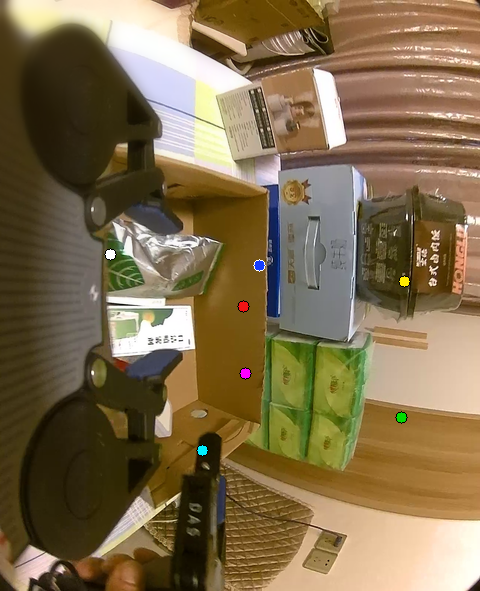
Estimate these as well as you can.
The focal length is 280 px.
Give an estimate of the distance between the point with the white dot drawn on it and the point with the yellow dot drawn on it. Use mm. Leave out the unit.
367
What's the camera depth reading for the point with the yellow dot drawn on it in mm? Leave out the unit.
339
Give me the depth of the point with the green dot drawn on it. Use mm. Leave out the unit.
568
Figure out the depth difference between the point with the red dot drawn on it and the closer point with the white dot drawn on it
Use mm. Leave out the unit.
130
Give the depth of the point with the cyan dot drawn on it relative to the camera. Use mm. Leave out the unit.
189
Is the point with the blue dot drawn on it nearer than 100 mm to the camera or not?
no
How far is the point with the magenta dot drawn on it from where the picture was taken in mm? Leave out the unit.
377
